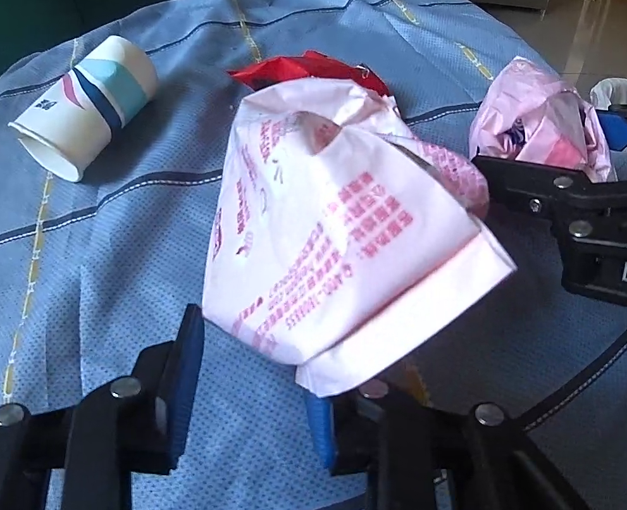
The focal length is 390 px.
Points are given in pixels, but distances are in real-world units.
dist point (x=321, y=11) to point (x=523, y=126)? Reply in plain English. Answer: It comes to 24.3 centimetres.
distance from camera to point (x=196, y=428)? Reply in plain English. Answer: 12.2 centimetres or so.
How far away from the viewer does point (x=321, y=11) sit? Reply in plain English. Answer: Close to 29.5 centimetres.
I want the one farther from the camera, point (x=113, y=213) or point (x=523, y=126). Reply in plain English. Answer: Point (x=113, y=213) is more distant.
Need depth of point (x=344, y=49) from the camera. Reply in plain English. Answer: 26.0 centimetres or so.
